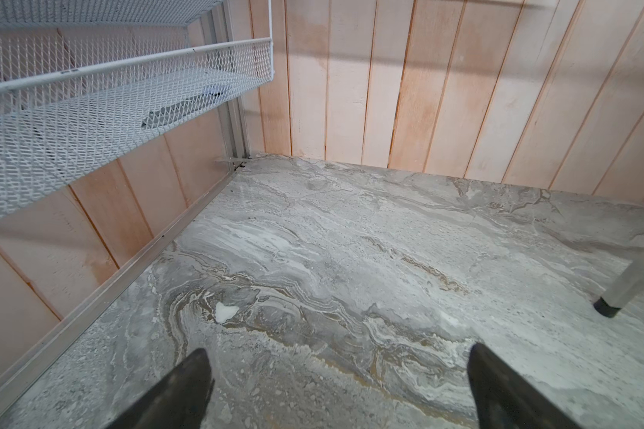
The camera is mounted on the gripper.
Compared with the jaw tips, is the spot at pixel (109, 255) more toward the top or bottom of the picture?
The spot at pixel (109, 255) is closer to the top edge than the jaw tips.
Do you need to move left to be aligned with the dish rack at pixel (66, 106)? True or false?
true
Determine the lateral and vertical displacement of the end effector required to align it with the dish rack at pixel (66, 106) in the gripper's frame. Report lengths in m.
Move the gripper 0.147 m to the left and 0.072 m up.
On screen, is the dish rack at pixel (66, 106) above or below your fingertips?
In the image, the dish rack at pixel (66, 106) is above the fingertips.
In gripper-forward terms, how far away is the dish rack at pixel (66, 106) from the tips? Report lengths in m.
0.091 m in the pointing direction.
